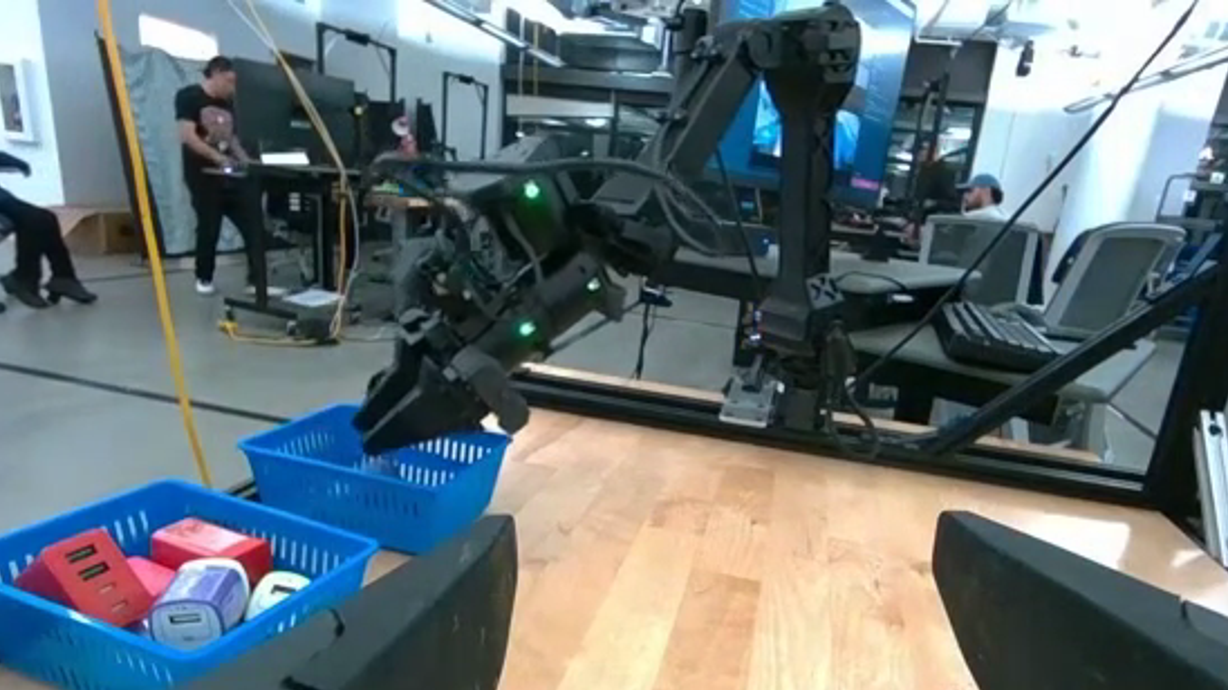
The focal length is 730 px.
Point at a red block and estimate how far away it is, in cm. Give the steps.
Location: (207, 545)
Edges: (153, 536), (272, 562)
Span in pixels = sqrt((272 - 153)^2 + (562 - 536)^2) = 122 px
Actual span ≈ 5.9 cm
Depth = focal length * actual span / span in pixels = 730 * 5.9 / 122 = 35.3 cm
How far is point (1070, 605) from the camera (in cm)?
7.6
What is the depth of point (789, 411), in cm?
77.0
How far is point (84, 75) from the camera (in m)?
4.311
